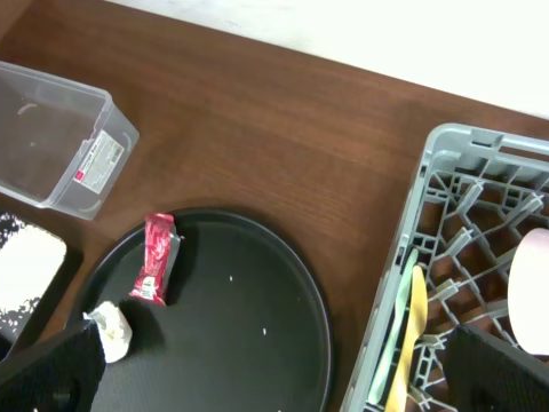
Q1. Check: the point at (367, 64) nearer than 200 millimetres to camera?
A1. Nope.

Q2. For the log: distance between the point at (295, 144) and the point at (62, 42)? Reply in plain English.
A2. Close to 557 millimetres.

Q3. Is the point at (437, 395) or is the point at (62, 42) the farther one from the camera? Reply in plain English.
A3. The point at (62, 42).

